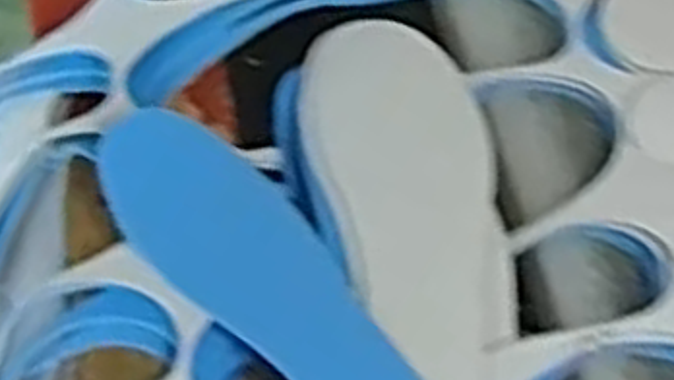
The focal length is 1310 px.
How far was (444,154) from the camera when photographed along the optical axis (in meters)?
0.684

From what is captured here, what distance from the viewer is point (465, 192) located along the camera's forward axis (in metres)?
0.674

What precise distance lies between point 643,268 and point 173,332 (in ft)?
0.783

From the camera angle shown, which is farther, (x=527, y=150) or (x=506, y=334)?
(x=527, y=150)

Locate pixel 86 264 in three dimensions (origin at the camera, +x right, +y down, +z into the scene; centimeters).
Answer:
(-11.4, 3.4, 58.8)

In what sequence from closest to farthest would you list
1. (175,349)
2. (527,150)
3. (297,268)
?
(175,349)
(297,268)
(527,150)

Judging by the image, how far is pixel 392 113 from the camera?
69.3cm

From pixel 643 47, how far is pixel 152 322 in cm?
32.6

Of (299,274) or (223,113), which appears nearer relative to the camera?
(299,274)

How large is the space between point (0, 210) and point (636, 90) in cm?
34.2

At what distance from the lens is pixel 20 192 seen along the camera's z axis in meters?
0.629

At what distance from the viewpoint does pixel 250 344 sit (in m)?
0.607

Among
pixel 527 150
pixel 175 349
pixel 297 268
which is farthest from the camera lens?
pixel 527 150

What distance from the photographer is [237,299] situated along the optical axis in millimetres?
613

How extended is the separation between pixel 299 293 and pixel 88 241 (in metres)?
0.103

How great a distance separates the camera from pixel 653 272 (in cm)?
66.4

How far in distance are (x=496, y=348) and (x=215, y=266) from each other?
0.138 metres

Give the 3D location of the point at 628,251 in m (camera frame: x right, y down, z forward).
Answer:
(0.143, 0.030, 0.669)

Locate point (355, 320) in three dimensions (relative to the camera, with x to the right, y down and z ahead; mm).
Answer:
(8, 62, 628)

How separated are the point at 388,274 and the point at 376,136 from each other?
0.079m

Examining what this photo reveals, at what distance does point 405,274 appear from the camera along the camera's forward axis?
649 mm

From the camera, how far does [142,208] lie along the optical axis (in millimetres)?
613

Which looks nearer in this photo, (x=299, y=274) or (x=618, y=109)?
(x=299, y=274)
